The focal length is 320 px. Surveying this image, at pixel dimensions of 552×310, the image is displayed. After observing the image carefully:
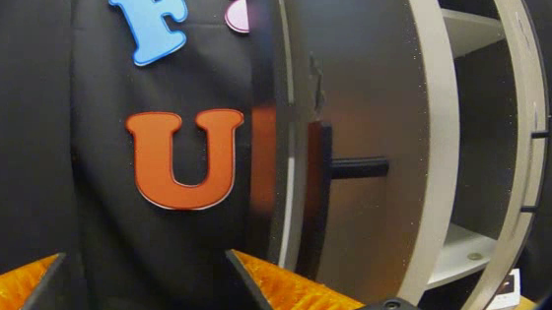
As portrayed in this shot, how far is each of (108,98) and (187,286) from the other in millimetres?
710

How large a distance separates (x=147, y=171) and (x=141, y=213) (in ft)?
0.473

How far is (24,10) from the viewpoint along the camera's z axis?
1.648 ft

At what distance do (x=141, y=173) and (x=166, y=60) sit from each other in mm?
389

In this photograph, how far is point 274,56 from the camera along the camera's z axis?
13.27 inches

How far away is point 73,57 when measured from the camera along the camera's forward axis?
72.7 cm

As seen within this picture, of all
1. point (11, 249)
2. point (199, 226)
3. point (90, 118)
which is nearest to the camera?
point (11, 249)

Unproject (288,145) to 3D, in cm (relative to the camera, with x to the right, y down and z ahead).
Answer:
(1.4, -1.2, 34.7)

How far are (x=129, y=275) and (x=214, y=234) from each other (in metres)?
0.329

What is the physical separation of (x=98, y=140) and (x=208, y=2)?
0.583 m

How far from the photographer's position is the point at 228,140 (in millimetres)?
870

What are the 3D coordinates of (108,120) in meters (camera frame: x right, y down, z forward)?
(-0.472, -0.109, 0.799)

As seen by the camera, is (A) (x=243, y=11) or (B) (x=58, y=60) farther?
(A) (x=243, y=11)

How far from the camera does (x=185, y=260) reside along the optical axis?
0.888 metres

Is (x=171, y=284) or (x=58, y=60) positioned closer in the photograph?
(x=58, y=60)

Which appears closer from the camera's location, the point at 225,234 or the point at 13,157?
the point at 13,157

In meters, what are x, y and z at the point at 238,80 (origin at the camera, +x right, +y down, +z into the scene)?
(-0.101, -0.237, 0.861)

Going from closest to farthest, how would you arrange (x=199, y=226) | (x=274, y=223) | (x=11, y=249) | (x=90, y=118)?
(x=274, y=223)
(x=11, y=249)
(x=90, y=118)
(x=199, y=226)

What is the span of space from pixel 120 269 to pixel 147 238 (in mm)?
175

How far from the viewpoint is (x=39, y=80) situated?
1.967 ft

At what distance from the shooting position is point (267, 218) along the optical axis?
0.376 m

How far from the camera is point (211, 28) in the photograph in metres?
0.842

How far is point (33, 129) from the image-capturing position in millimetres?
594
